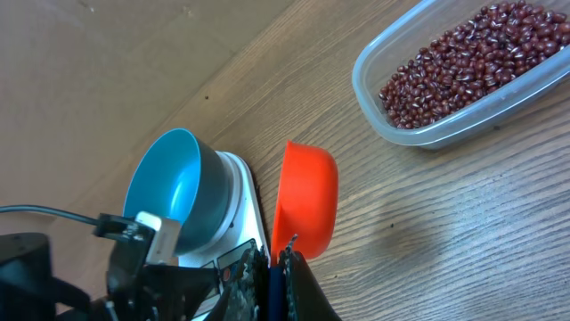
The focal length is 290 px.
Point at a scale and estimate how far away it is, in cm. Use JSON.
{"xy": [240, 232], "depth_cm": 36.2}
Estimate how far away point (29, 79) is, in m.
0.517
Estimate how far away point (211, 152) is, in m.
0.359
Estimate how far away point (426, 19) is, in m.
0.254
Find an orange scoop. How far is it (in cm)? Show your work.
Pixel: (307, 197)
Edge pixels: (277, 202), (335, 210)
Apparent size = sqrt((335 - 277)**2 + (210 - 202)**2) = 59 px
True size ~ 2.7 cm
Depth = focal length * true size / apparent size = 290 * 2.7 / 59 = 13.3 cm
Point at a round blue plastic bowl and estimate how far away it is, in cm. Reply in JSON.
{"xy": [179, 188], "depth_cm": 43.4}
